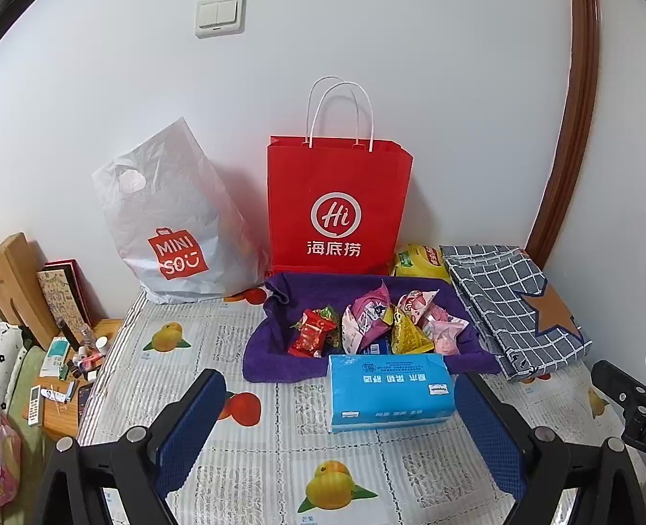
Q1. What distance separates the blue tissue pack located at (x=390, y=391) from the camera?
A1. ~12.1 inches

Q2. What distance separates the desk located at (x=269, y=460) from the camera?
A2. ~11.0 inches

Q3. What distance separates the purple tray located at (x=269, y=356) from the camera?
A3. ~14.7 inches

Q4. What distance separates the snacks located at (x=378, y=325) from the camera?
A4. ~16.6 inches

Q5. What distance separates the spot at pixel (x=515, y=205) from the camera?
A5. ~25.1 inches

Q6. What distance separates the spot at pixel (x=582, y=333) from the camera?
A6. ~16.3 inches

